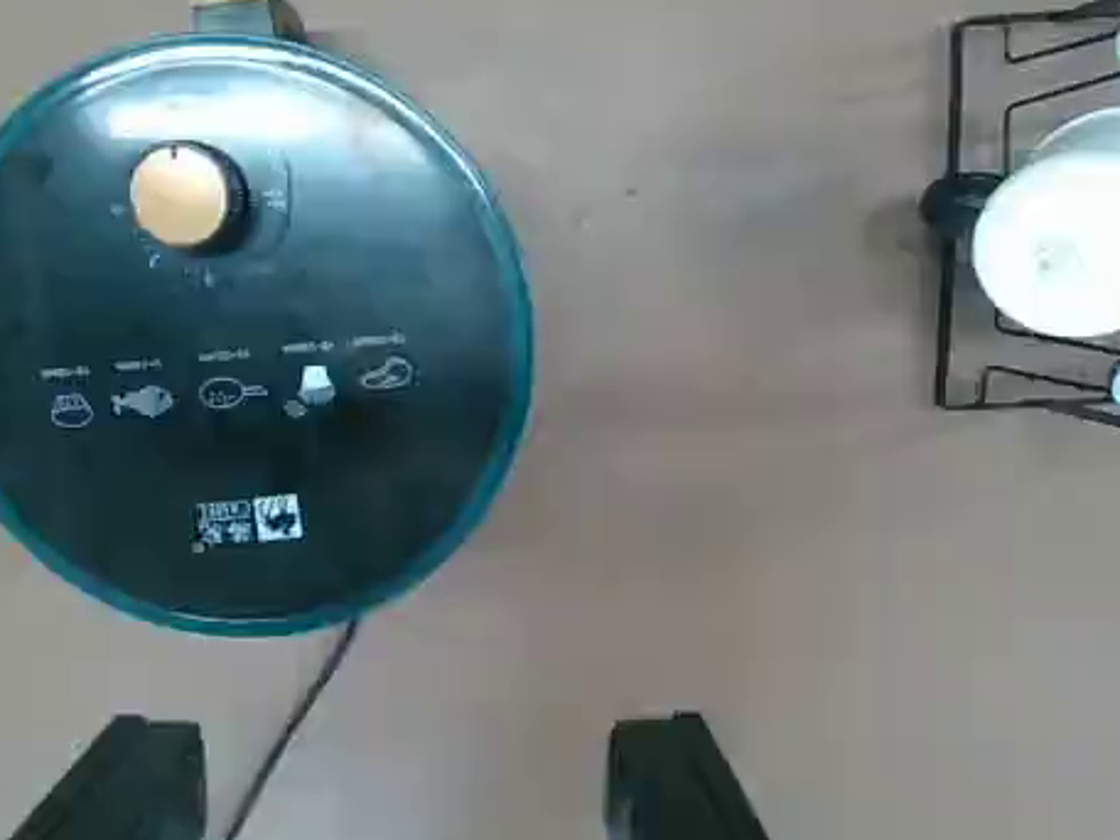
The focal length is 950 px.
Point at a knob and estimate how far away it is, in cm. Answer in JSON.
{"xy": [187, 190], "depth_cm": 29.8}
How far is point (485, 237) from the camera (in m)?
0.321
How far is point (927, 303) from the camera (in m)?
0.579
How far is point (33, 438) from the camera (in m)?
0.335
